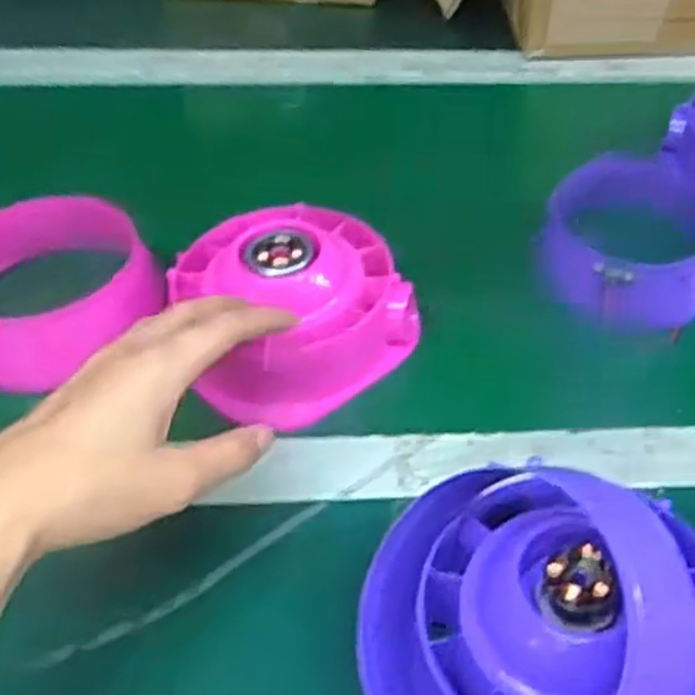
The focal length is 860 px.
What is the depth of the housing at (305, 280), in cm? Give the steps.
Edges: (167, 299), (416, 299)
Real size ≈ 14.9 cm
Apparent size = 416 - 167 = 249 px
Distance = focal length · real size / apparent size = 860 · 14.9 / 249 = 51.5 cm
